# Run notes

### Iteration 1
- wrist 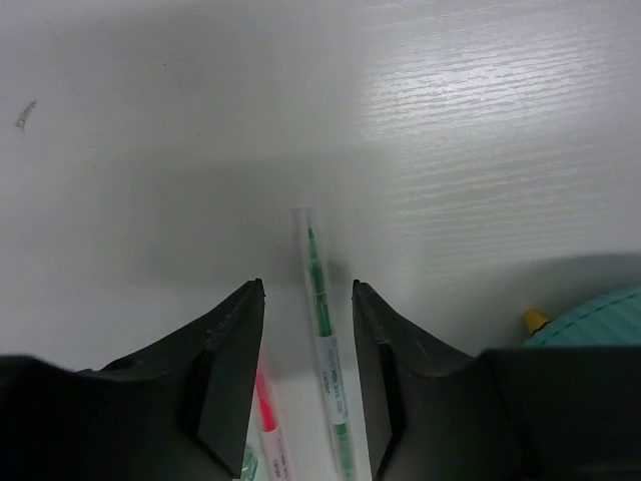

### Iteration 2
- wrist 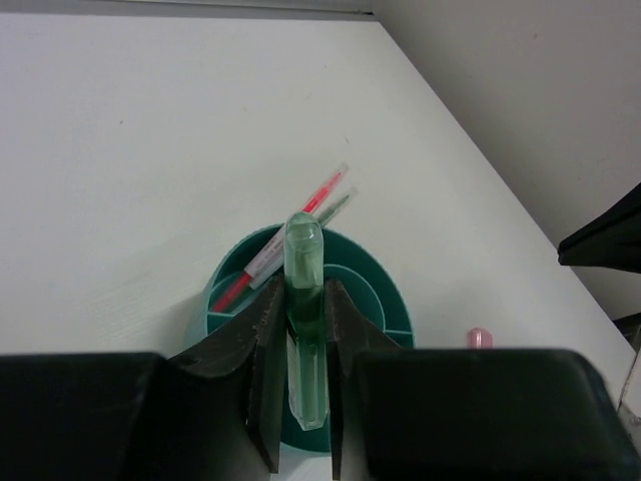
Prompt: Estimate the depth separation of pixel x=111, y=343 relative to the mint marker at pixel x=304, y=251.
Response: 13.7 cm, approximately.


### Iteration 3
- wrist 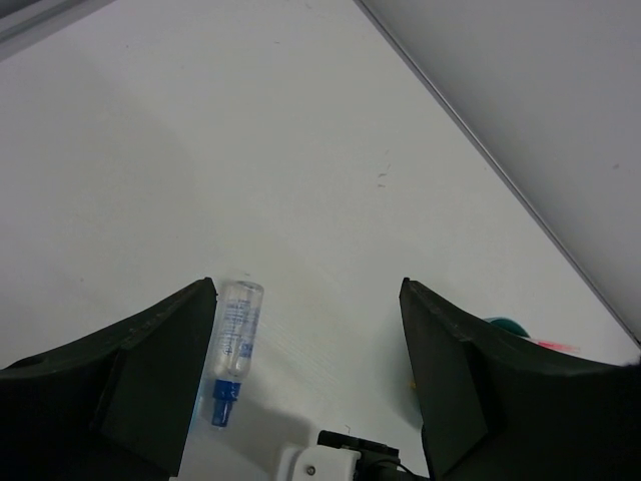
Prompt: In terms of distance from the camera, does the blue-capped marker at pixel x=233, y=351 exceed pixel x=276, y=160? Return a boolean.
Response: false


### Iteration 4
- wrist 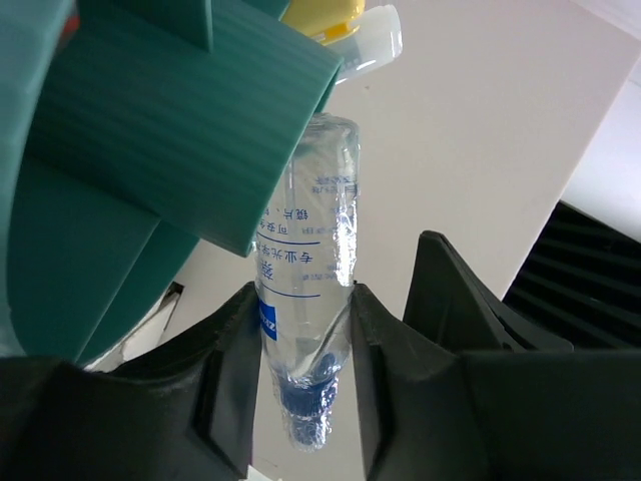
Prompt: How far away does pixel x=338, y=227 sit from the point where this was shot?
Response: 11.6 cm or so.

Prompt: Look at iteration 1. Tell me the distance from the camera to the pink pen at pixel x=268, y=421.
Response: It's about 18.6 cm away.

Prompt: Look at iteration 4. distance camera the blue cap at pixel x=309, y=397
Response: 14.1 cm or so.

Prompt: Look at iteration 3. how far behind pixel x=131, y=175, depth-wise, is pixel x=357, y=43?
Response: by 22.4 cm

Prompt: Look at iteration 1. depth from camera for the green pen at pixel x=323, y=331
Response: 16.8 cm or so.

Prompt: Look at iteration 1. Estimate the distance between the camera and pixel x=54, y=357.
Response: 17.7 cm, roughly.

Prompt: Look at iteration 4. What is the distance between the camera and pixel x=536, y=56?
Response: Approximately 67.8 cm.

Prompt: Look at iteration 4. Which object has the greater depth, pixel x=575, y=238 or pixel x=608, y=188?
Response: The farther one is pixel x=575, y=238.

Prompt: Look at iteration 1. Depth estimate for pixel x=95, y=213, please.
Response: Somewhere near 15.2 cm.

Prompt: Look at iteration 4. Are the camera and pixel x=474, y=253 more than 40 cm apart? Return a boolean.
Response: true

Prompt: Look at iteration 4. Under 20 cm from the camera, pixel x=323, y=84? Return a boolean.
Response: true

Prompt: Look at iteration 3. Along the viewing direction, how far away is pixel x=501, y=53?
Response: That's 63.7 cm.

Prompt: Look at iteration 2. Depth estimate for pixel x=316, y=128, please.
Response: Roughly 48.5 cm from the viewpoint.

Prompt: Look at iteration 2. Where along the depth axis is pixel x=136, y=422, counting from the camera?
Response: Maybe 3.5 cm.

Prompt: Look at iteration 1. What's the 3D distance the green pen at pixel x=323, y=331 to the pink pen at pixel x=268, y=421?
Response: I get 5.7 cm.

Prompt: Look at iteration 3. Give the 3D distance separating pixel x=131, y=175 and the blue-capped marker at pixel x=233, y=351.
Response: ~18.7 cm

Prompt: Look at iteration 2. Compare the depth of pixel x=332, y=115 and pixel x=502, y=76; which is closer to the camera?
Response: Pixel x=332, y=115, I think.

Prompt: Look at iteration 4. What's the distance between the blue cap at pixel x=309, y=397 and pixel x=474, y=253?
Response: Just about 64.9 cm.

